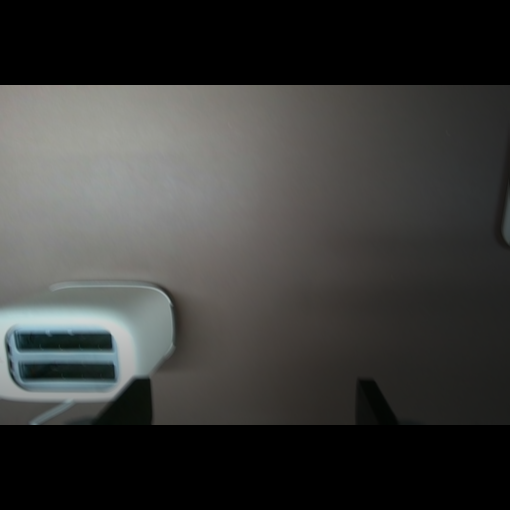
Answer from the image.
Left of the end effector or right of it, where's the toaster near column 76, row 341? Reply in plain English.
For the toaster near column 76, row 341, it's left.
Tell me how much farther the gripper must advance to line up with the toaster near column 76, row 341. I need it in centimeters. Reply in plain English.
32.1 cm ahead.
